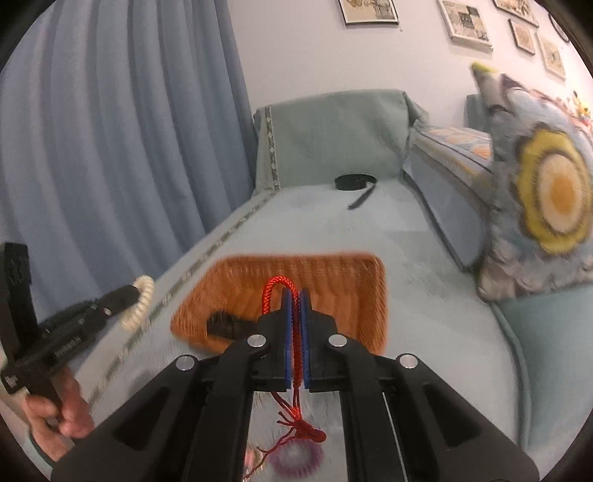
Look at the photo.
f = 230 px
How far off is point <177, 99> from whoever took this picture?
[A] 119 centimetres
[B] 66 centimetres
[B] 66 centimetres
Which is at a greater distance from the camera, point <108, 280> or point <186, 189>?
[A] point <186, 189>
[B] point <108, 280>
[A] point <186, 189>
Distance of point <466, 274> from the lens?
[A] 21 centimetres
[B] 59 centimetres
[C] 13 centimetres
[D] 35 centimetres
[D] 35 centimetres
